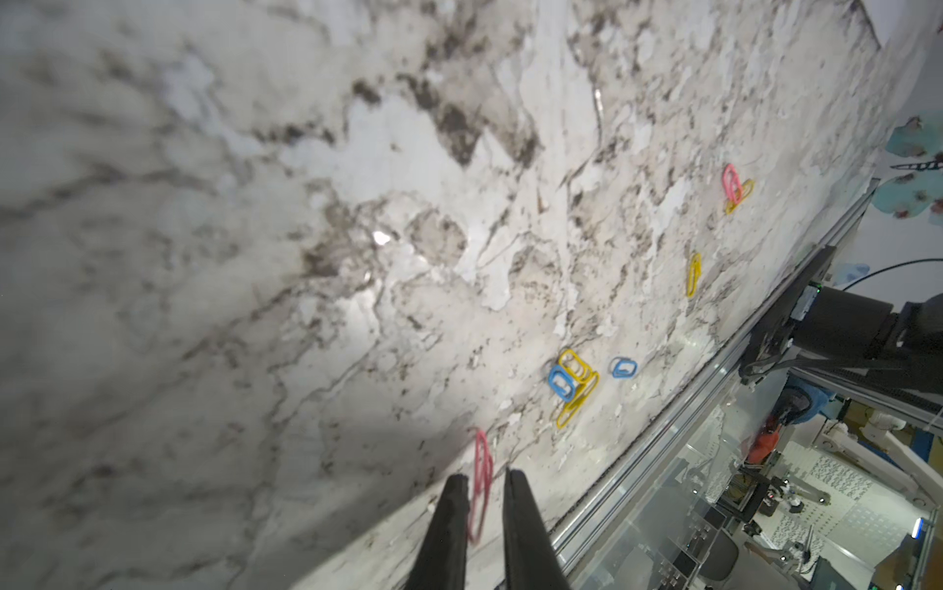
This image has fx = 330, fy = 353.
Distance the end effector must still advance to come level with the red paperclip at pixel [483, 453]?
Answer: 0.014 m
